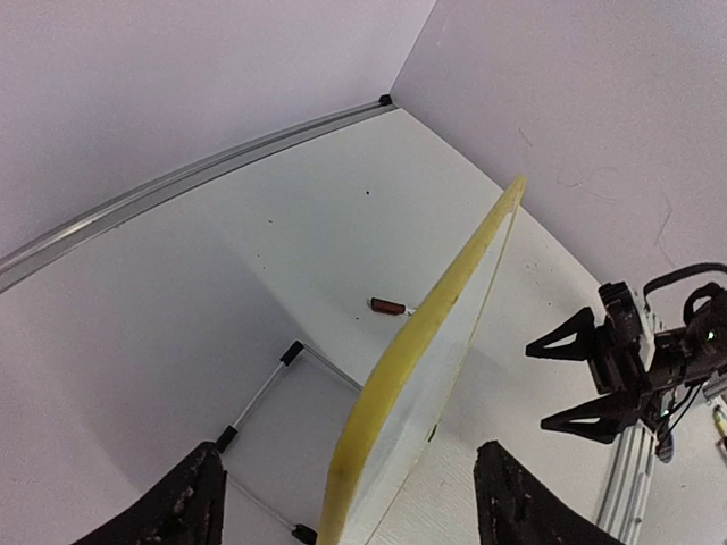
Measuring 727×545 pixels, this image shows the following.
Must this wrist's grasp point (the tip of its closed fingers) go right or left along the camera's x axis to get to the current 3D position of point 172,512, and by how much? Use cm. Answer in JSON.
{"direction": "left", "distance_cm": 3.5}

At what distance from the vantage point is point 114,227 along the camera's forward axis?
1.279 feet

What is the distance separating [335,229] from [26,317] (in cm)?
38.8

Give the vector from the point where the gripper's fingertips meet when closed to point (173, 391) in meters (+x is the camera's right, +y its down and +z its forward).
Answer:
(-0.167, 0.064, 0.224)

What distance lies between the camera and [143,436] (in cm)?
28.3

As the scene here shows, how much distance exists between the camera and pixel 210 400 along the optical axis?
1.071 feet

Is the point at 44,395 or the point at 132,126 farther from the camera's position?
the point at 132,126

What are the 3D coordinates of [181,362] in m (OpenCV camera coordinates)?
(-0.165, 0.093, 0.336)

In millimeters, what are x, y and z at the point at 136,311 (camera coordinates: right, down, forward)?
(-218, 46, 346)

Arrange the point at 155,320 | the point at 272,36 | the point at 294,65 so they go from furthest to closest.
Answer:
the point at 294,65
the point at 272,36
the point at 155,320

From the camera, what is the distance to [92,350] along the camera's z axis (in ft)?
1.00

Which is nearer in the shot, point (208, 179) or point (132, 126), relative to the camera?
point (132, 126)

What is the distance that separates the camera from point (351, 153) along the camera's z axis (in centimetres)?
62.4

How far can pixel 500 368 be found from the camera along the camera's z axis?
471 mm

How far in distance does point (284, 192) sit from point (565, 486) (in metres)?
0.55

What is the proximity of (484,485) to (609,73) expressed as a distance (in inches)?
29.29

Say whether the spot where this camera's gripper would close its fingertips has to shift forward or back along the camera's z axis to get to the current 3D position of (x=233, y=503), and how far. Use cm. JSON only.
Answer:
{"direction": "forward", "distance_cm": 18.5}

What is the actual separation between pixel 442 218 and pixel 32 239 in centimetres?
58.8

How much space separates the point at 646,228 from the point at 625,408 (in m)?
0.55

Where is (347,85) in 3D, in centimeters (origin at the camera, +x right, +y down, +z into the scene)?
(-1.3, -34.4, 68.6)

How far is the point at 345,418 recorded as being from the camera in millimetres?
364

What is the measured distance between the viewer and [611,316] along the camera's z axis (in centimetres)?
25.9

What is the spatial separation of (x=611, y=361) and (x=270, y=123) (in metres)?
0.58

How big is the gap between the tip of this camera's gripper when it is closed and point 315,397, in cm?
28.6

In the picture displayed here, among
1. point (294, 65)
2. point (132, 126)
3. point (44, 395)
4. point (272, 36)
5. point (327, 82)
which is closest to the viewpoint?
point (44, 395)

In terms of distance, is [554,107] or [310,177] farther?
[554,107]

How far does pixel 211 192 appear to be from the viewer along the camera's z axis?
472mm
